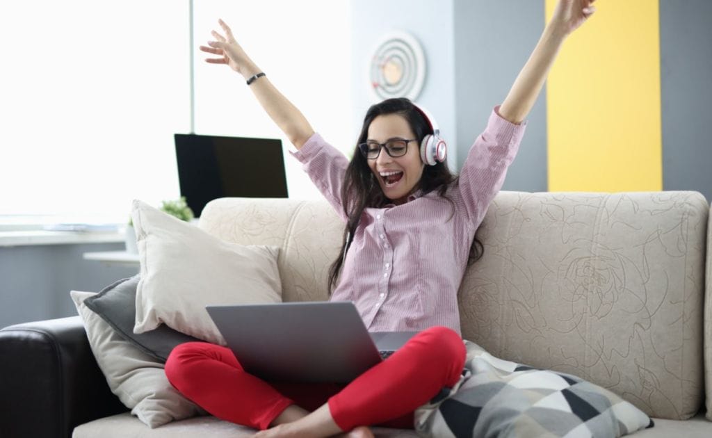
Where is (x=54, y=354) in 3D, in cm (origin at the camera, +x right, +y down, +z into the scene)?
(-62, 28, 144)

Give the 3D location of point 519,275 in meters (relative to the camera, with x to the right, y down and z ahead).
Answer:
(0.38, 0.13, 1.63)

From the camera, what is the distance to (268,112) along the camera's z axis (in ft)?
6.48

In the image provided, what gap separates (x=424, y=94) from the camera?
4.68 meters

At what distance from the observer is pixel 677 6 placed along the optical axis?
3695 mm

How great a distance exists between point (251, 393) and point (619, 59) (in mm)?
3289

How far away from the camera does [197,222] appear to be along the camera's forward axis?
3.07m

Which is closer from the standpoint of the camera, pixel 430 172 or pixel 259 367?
pixel 259 367

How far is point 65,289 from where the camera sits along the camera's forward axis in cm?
302

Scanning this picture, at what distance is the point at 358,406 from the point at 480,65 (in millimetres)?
3551

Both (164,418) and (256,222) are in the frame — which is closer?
(164,418)

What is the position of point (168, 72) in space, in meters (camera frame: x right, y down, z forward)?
(-1.03, -0.81, 3.85)

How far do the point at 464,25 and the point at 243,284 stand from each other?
3.20 meters

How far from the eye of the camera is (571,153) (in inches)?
162

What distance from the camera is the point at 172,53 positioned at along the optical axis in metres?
3.90

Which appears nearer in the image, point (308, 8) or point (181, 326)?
point (181, 326)

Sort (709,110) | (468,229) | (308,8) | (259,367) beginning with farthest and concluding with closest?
(308,8) → (709,110) → (468,229) → (259,367)

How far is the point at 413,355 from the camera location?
1235mm

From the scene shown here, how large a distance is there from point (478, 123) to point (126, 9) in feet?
7.16

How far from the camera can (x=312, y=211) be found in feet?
6.59

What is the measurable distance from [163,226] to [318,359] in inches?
26.7

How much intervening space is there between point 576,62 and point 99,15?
2595 millimetres

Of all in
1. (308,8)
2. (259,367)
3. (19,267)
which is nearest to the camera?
(259,367)
